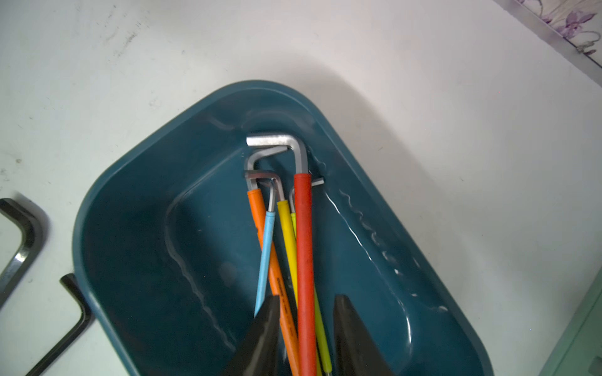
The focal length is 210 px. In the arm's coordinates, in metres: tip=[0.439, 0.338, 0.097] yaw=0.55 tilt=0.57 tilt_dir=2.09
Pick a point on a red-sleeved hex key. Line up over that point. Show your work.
Red-sleeved hex key: at (304, 244)
Where the gripper would land: (301, 270)
Error right in the picture ≈ 0.002 m
Error up in the picture ≈ 0.017 m
Picture right, in the arm's axes = (cos(yaw), sin(yaw)) = (cos(0.55), sin(0.55)) = (0.853, 0.523)
Picture up, in the arm's axes = (-sin(yaw), cos(yaw)) = (-0.523, 0.853)
Move = error right × picture right + error up × picture up = 0.002 × (0.853, 0.523) + 0.017 × (-0.523, 0.853) = (-0.007, 0.016) m
Goal = tip + move = (0.439, 0.338) + (-0.007, 0.016) = (0.432, 0.354) m
Length of the move = √((-0.007)² + 0.016²) = 0.017 m
Lined up before the move (within 0.02 m)? 0.017 < 0.02, so yes
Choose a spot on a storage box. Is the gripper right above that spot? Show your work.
Storage box: at (130, 228)
Where the gripper would land: (301, 270)
Error right in the picture ≈ -0.118 m
Error up in the picture ≈ 0.028 m
Picture right, in the arm's axes = (cos(yaw), sin(yaw)) = (cos(0.55), sin(0.55)) = (0.853, 0.523)
Picture up, in the arm's axes = (-sin(yaw), cos(yaw)) = (-0.523, 0.853)
Move = error right × picture right + error up × picture up = -0.118 × (0.853, 0.523) + 0.028 × (-0.523, 0.853) = (-0.115, -0.038) m
Goal = tip + move = (0.439, 0.338) + (-0.115, -0.038) = (0.324, 0.300) m
Length of the move = √((-0.115)² + (-0.038)²) = 0.121 m
Lined up (within 0.02 m)? 0.121 ≥ 0.02, so no
